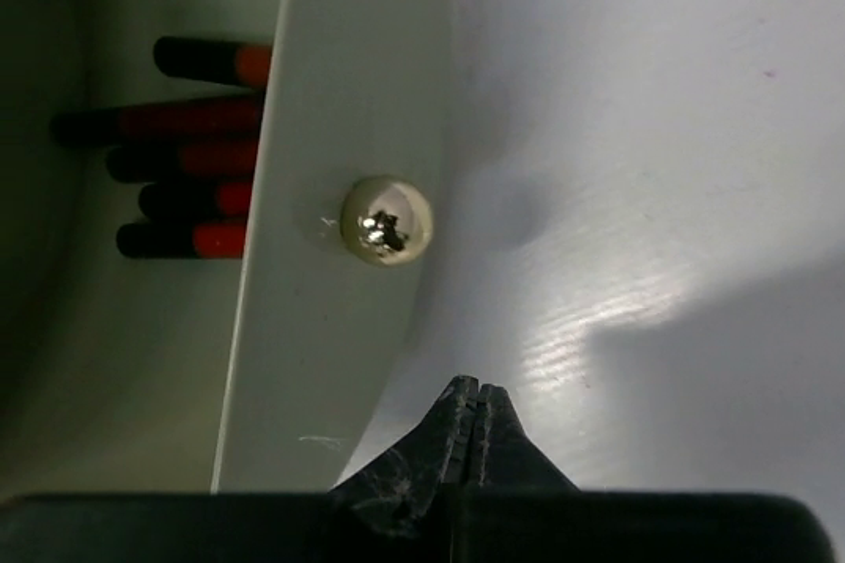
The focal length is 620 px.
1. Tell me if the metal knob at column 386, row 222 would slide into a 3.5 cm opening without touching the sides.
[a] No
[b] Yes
b
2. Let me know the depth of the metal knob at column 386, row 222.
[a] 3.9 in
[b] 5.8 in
b
